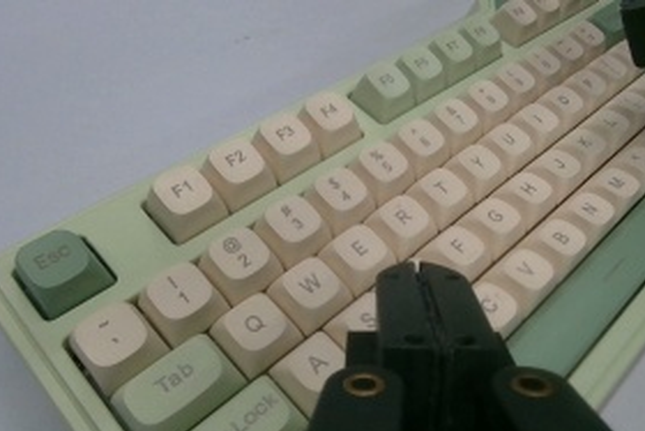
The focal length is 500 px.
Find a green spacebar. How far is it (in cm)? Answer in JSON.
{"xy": [549, 344], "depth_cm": 13.8}
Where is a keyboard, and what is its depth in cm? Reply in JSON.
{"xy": [524, 162], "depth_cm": 18.1}
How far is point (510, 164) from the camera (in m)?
0.18
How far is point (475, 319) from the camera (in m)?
0.08
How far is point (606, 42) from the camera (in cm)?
22.7
